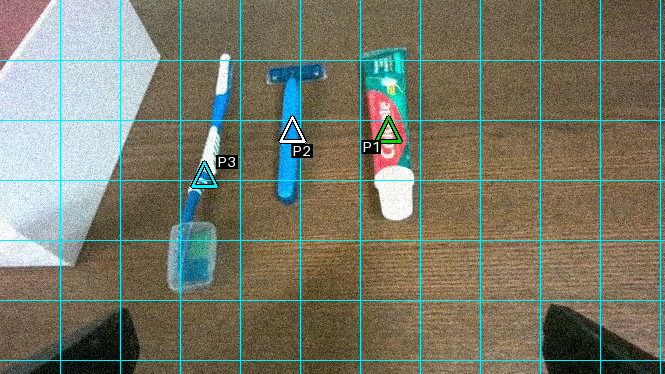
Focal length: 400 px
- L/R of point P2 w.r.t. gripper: Left.
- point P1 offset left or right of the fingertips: Right 33 millimetres.
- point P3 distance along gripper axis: 155 millimetres.
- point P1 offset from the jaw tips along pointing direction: 156 millimetres.
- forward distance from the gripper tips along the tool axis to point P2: 175 millimetres.
